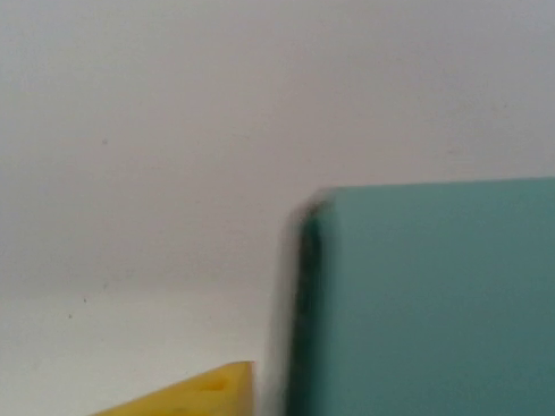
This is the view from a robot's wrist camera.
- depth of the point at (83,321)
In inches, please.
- 7.3 in.
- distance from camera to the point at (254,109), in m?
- 0.209 m.
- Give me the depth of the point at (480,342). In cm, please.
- 15.6 cm.
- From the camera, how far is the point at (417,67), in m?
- 0.213 m.
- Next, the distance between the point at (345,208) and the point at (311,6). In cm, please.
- 10.5 cm.
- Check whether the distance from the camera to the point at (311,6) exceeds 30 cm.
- No.
